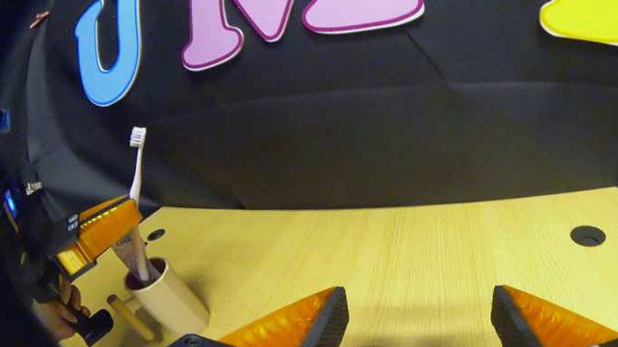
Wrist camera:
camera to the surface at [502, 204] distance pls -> 387mm
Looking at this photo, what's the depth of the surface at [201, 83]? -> 442mm
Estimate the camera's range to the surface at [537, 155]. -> 330mm
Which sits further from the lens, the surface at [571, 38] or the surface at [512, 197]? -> the surface at [512, 197]
